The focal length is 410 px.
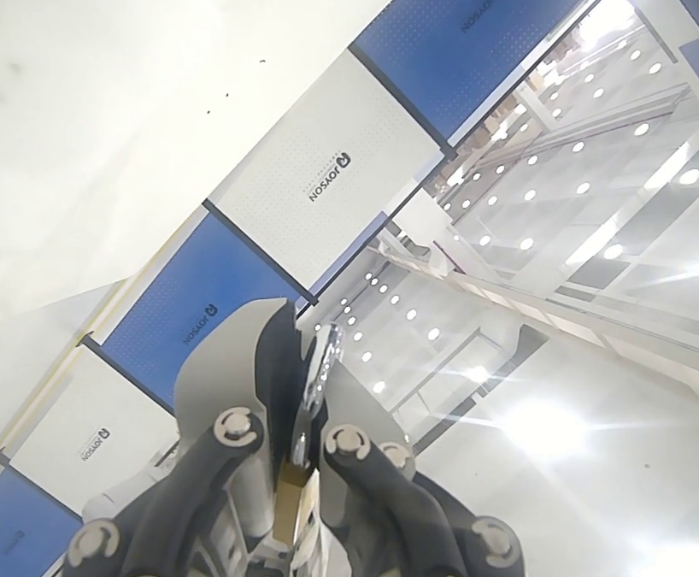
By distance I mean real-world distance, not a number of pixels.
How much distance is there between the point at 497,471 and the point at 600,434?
1130 millimetres

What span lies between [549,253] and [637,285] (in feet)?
4.14

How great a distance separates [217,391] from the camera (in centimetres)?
9.6

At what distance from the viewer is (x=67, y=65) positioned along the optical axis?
0.594 feet

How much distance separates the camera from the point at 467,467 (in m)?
4.88

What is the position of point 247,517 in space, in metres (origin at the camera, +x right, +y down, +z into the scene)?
(-0.023, 0.053, 0.087)

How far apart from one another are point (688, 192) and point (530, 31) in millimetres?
2630

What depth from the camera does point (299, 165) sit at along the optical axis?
2936mm

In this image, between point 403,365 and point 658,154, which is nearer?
point 658,154

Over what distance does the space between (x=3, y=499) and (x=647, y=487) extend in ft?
19.60

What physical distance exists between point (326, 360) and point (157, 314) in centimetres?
323.4

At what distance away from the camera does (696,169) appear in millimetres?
4269

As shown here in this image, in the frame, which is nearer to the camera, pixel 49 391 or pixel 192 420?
pixel 192 420

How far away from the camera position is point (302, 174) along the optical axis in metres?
2.94

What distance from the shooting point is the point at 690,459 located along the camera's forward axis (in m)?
3.72

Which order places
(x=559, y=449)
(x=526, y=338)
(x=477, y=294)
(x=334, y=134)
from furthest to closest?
(x=477, y=294), (x=526, y=338), (x=559, y=449), (x=334, y=134)

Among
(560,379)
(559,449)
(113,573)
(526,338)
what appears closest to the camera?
(113,573)

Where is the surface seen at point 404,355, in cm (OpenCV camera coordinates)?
(90.1, 109.0, 674.8)

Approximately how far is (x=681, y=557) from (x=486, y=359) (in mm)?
2979

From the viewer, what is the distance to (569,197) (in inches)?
227.52

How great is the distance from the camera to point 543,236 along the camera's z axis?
19.774 ft

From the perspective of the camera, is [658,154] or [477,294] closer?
[658,154]

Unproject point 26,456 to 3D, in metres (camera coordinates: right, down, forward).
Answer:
(-2.795, 1.423, 3.043)
